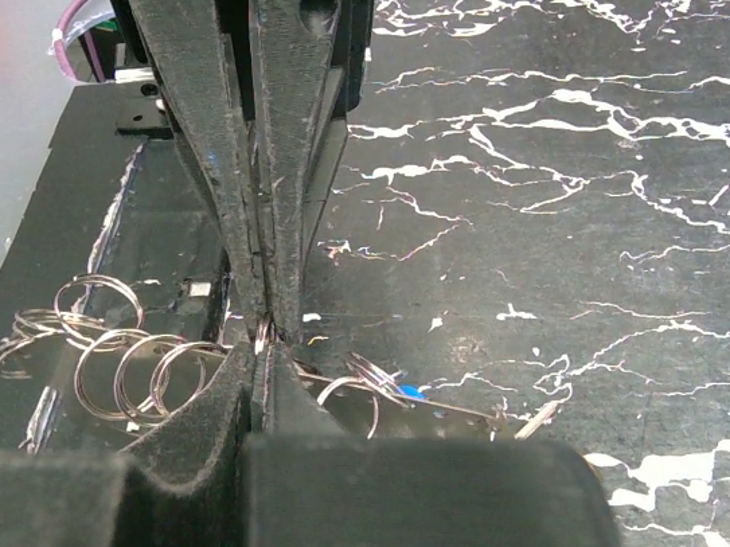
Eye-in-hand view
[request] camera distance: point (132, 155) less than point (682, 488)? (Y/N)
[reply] N.
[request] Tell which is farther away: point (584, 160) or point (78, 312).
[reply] point (584, 160)
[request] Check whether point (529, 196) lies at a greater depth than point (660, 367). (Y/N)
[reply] Y.
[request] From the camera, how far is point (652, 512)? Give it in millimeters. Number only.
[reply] 219
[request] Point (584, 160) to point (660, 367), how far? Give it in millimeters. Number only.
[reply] 123
